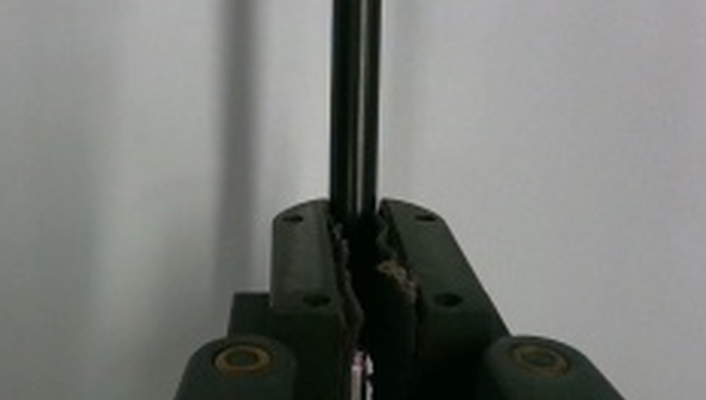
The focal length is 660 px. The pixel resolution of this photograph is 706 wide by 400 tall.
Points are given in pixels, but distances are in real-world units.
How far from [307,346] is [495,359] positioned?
2.1 centimetres

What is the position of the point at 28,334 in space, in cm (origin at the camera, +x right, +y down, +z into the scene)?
(-7.1, 3.0, 13.7)

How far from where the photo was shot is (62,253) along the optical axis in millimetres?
138

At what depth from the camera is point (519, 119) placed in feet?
0.514

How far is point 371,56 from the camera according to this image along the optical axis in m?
0.090

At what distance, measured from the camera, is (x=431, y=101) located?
0.153 m

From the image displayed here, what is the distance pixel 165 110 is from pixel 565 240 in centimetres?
9.7

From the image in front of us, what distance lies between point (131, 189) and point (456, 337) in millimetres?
90

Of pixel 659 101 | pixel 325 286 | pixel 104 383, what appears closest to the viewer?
pixel 325 286

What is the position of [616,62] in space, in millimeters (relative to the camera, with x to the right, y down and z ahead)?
(61, -32, 161)

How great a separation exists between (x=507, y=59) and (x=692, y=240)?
0.063 metres

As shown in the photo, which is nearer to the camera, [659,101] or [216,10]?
[216,10]

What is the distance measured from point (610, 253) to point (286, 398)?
0.120 metres

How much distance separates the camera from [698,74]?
0.165 metres

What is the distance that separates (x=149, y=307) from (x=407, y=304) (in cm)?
8.2

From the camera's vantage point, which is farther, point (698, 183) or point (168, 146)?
point (698, 183)

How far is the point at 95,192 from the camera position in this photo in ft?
0.456

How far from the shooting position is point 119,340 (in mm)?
140

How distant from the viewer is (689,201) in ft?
0.543

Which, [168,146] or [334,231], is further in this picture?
[168,146]

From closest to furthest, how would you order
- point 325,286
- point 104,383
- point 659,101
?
point 325,286, point 104,383, point 659,101

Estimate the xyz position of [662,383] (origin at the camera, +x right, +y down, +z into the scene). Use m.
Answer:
(0.075, 0.045, 0.165)

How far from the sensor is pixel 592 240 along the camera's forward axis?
0.161 meters
